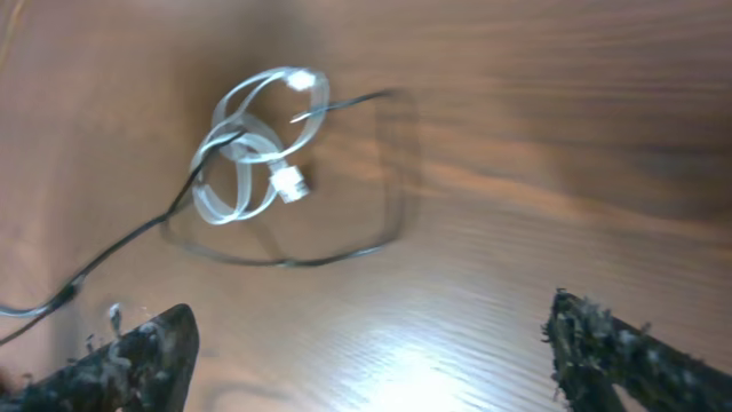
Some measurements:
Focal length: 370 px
The spot at pixel (193, 80) — depth?
A: 1.037 meters
B: 1.639 meters
C: 0.656 meters
D: 0.415 meters
D
What's the depth to the spot at pixel (561, 394)?
A: 0.291 meters
B: 0.204 meters
B
What is the distance between the camera and the spot at pixel (304, 282)?
A: 0.299 meters
B: 0.521 meters
C: 0.908 meters
A
